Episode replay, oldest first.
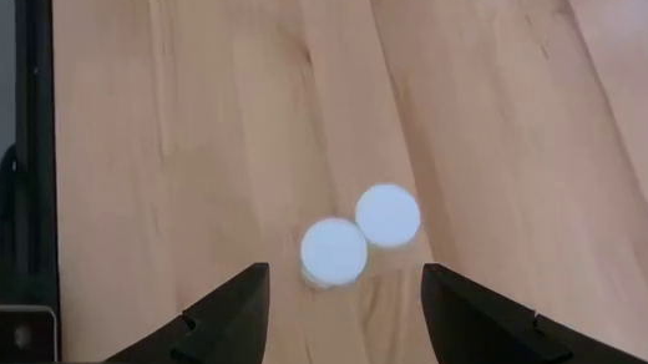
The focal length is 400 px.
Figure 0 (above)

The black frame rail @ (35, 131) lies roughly 0.218m from the fingertips.
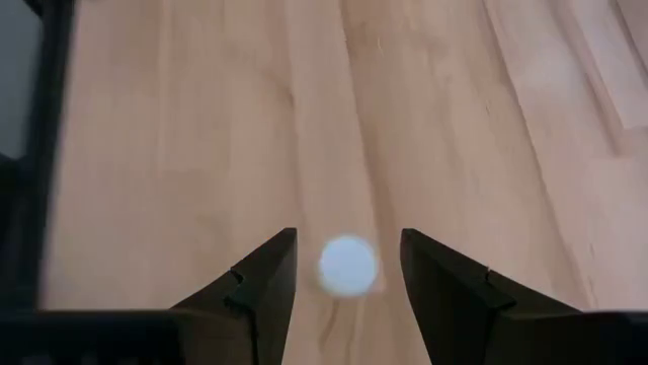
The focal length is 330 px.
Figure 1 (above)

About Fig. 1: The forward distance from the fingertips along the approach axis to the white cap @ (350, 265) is 0.031m.
